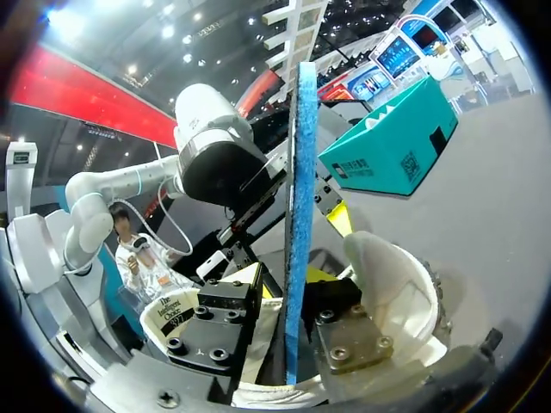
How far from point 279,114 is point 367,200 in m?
2.424

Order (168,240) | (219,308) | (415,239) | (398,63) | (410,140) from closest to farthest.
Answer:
(219,308), (415,239), (410,140), (168,240), (398,63)

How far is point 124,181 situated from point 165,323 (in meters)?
0.539

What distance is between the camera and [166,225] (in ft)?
8.361

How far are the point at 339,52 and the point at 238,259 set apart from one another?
828.8cm

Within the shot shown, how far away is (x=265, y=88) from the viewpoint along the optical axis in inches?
223.75

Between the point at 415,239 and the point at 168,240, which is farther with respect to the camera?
the point at 168,240

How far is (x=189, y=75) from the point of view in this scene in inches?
161.01

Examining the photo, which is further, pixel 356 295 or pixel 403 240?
pixel 403 240

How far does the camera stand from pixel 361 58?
549.9 centimetres

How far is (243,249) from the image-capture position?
19.2 centimetres

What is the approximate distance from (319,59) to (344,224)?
7.986m

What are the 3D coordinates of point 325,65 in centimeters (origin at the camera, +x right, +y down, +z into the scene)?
(191.3, -544.6, 591.8)

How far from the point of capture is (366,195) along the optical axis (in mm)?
423

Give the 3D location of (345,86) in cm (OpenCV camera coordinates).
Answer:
(261.8, -440.9, 591.6)

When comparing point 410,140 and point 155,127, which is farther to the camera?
point 155,127

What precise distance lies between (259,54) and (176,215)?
577.9 cm

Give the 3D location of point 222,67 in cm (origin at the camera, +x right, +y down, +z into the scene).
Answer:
(-182.1, -418.0, 456.0)

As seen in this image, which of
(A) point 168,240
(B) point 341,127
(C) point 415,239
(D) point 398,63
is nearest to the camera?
(C) point 415,239

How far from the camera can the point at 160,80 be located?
11.725 feet

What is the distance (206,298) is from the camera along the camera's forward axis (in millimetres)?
68

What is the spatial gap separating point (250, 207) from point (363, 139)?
23.7 centimetres

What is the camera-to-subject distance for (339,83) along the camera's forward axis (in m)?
5.970
